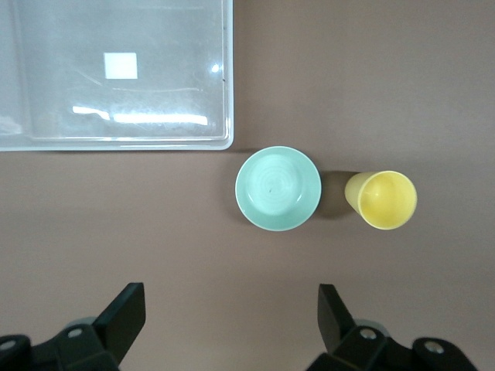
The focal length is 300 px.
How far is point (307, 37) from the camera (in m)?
0.427
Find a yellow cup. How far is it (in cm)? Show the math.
Position in the image: (382, 196)
Edges: (380, 171), (380, 229)
Span in the image = 229 - 171 = 58 px
Actual span: about 8.2 cm
Distance = focal length * actual span / span in the image = 300 * 8.2 / 58 = 42.4 cm
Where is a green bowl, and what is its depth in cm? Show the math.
Position in the image: (279, 182)
Edges: (247, 219), (308, 158)
Span in the image = sqrt((308 - 247)^2 + (219 - 158)^2) = 86 px
Actual span: about 12.2 cm
Distance = focal length * actual span / span in the image = 300 * 12.2 / 86 = 42.6 cm
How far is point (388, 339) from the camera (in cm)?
10.4
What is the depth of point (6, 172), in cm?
44.2
